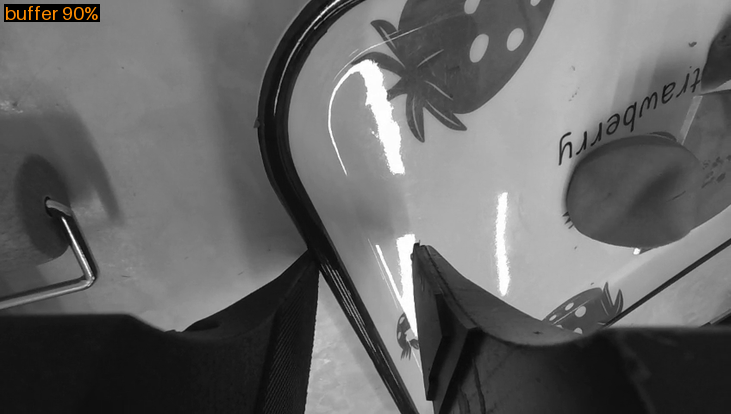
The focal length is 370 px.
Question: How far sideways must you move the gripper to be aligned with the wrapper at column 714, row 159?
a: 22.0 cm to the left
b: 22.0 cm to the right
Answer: b: 22.0 cm to the right

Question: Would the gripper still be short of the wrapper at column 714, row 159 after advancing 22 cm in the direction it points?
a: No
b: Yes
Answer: a: No

